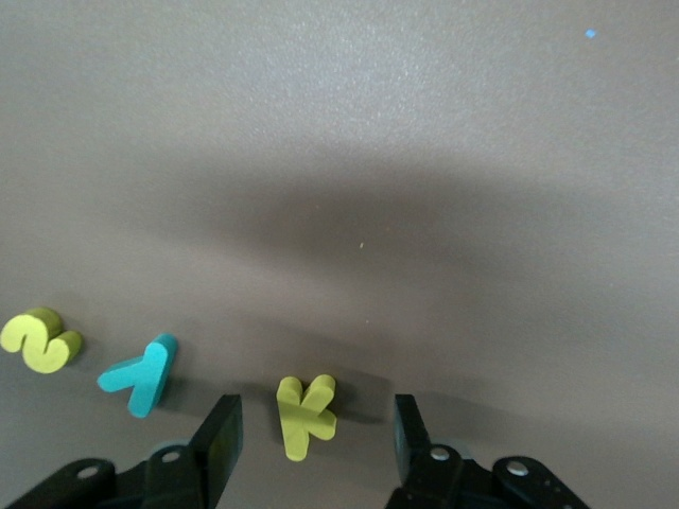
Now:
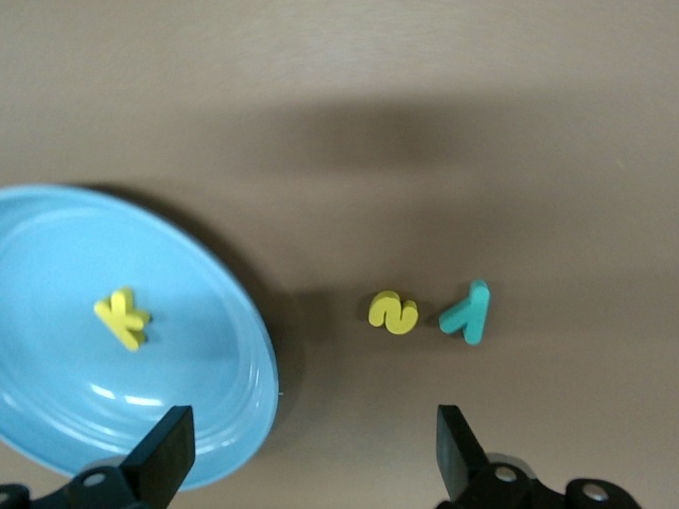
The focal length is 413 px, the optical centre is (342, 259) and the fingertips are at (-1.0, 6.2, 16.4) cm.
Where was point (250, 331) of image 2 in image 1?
out of view
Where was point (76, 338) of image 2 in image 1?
out of view
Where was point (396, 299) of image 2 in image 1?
[42, 322]
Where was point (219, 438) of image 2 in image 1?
out of view
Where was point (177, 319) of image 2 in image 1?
out of view
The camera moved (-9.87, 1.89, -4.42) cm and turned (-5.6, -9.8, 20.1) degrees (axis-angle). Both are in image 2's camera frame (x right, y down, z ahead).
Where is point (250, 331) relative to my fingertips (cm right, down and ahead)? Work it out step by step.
In image 1: out of view, so can't triangulate
Depth ≈ 21.3 cm
Right of the camera = (x − centre x) × depth ÷ focal length = (250 − 342) × 21.3 ÷ 413 = -4.7 cm
Down from the camera = (y − centre y) × depth ÷ focal length = (331 − 259) × 21.3 ÷ 413 = 3.7 cm
From the fingertips = (right, down, depth) − fingertips = (-4.7, 3.7, 21.3) − (-1.0, 6.2, 16.4) = (-3.7, -2.5, 4.9) cm
Between the fingers? no
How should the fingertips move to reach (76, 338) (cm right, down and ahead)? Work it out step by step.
In image 1: out of view, so can't triangulate
Depth ≈ 24.0 cm
Right of the camera ≈ -15.7 cm
Down from the camera ≈ 4.7 cm
From the fingertips = (right, down, depth) − fingertips = (-15.7, 4.7, 24.0) − (-1.0, 6.2, 16.4) = (-14.7, -1.5, 7.6) cm
Between the fingers? no
